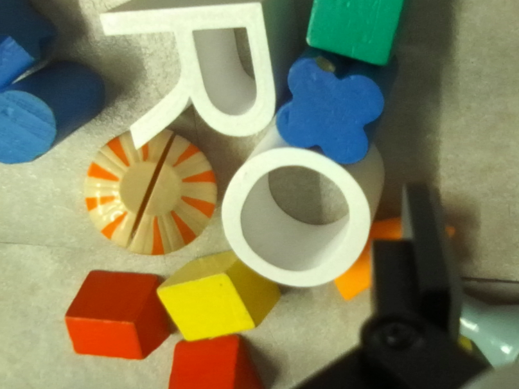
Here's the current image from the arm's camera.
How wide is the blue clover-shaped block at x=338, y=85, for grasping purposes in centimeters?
3.5 cm
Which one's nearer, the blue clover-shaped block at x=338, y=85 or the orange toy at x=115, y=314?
the blue clover-shaped block
